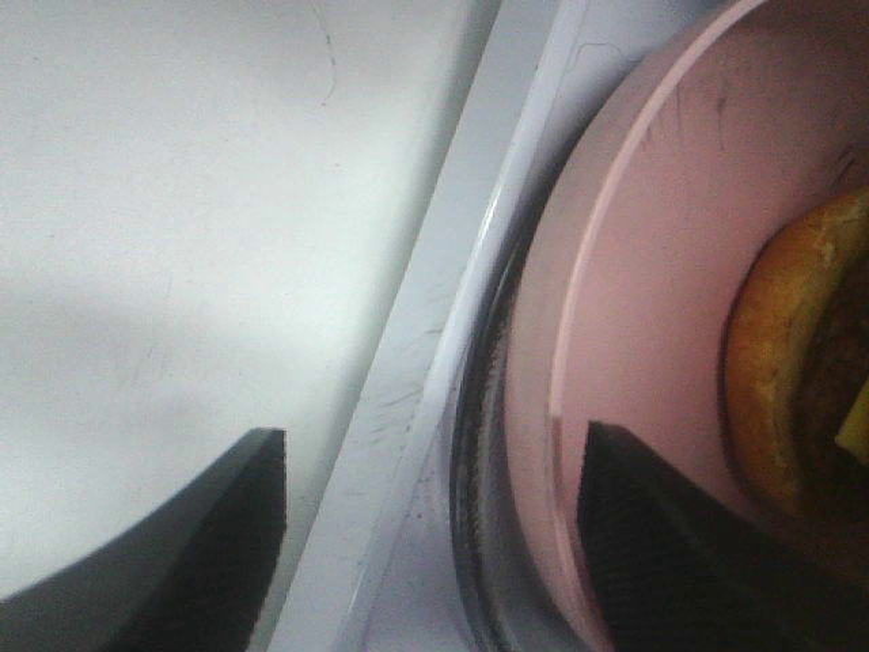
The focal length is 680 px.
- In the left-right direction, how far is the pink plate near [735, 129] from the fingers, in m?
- right 0.092 m
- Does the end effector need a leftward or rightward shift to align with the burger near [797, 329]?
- right
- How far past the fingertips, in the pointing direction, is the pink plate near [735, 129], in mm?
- ~105 mm
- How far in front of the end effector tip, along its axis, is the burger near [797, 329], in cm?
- ~8.1 cm
